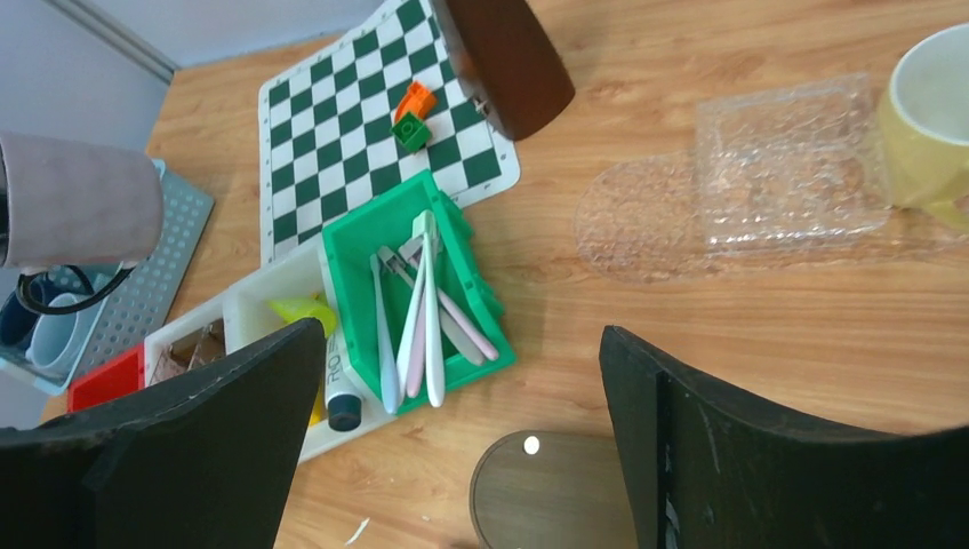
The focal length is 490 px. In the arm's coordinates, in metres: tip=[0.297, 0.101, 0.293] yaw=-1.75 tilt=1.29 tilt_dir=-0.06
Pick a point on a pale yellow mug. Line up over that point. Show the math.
Pale yellow mug: pixel (923, 108)
Going straight down, the gripper lands at: (608, 417)
Offset right in the image ≈ 0.231 m
Offset up in the image ≈ 0.179 m
Image right, in the arm's axes = (cos(yaw), sin(yaw)) = (cos(-1.75), sin(-1.75)) = (-0.178, -0.984)
Image up, in the arm's axes = (-sin(yaw), cos(yaw)) = (0.984, -0.178)
Move = offset right · image right + offset up · image up = 0.231 · (-0.178, -0.984) + 0.179 · (0.984, -0.178) = (0.135, -0.259) m
New position = tip + move = (0.297, 0.101) + (0.135, -0.259) = (0.432, -0.158) m
Length of the move = √(0.135² + (-0.259)²) = 0.292 m
Already lined up (within 0.02 m)? 0.292 ≥ 0.02, so no
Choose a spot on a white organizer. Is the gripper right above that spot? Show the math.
White organizer: pixel (294, 277)
Going straight down, the gripper lands at: (608, 417)
Offset right in the image ≈ -0.288 m
Offset up in the image ≈ 0.141 m
Image right, in the arm's axes = (cos(yaw), sin(yaw)) = (cos(-1.75), sin(-1.75)) = (-0.178, -0.984)
Image up, in the arm's axes = (-sin(yaw), cos(yaw)) = (0.984, -0.178)
Move = offset right · image right + offset up · image up = -0.288 · (-0.178, -0.984) + 0.141 · (0.984, -0.178) = (0.190, 0.258) m
New position = tip + move = (0.297, 0.101) + (0.190, 0.258) = (0.487, 0.359) m
Length of the move = √(0.190² + 0.258²) = 0.320 m
Lined up (within 0.02 m)? 0.320 ≥ 0.02, so no
